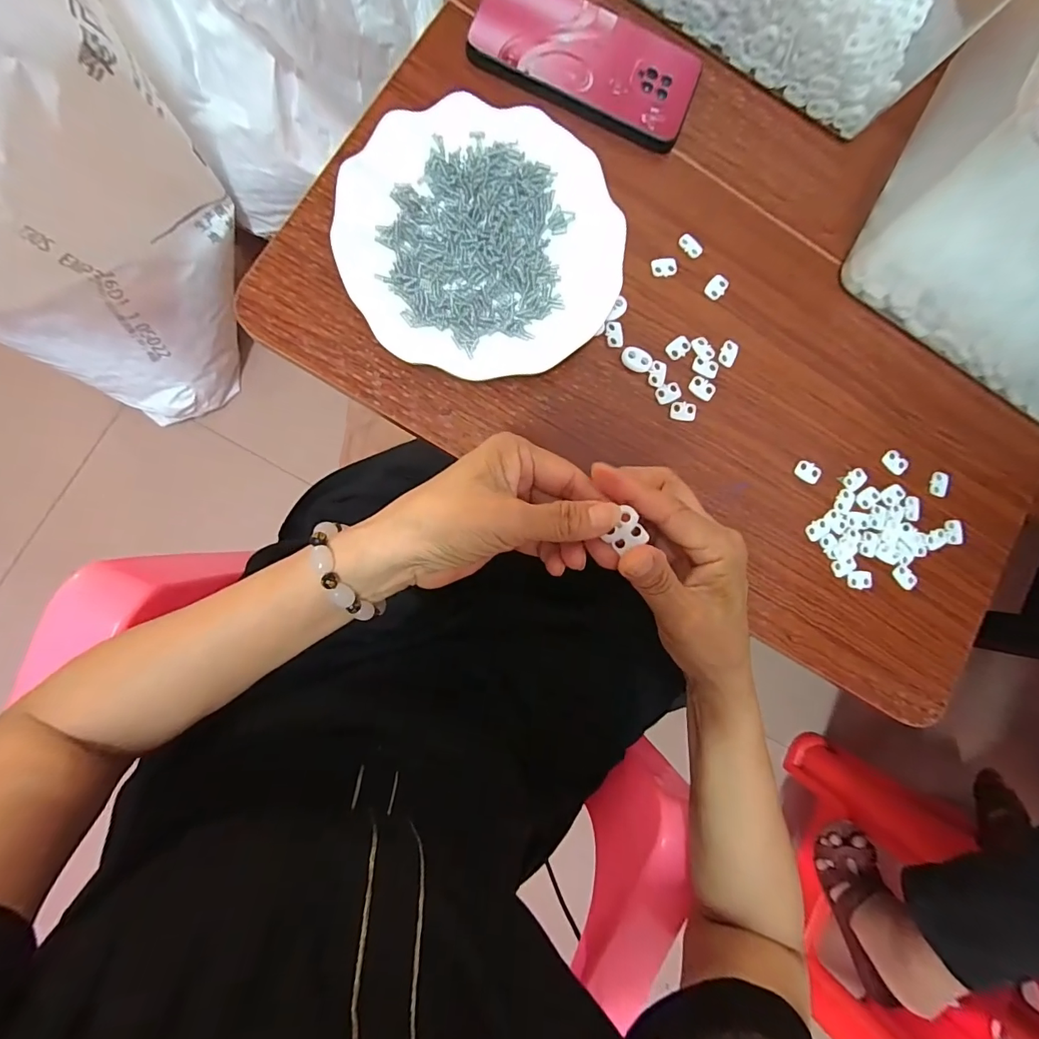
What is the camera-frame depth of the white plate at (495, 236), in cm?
31.1
